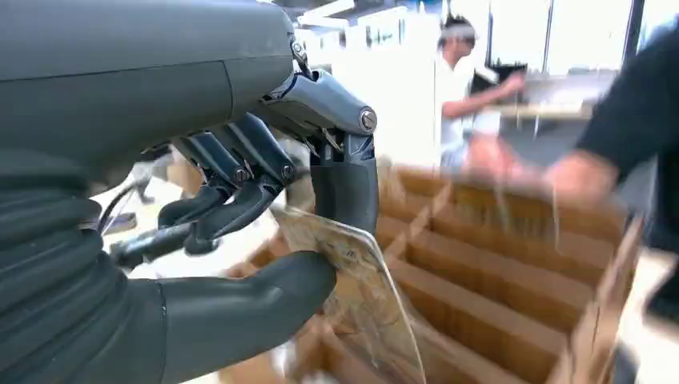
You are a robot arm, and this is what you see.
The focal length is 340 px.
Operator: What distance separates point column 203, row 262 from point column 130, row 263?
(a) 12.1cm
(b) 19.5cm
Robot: a
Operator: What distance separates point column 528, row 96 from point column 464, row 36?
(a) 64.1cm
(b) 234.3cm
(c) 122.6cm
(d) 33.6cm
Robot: c
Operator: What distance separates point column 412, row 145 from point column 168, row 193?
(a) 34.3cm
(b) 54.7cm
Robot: a
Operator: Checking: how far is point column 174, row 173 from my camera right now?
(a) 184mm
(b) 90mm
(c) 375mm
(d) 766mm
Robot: d
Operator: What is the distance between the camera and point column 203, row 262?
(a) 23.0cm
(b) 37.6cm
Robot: b
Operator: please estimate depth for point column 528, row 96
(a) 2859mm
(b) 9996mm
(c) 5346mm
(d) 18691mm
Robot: a
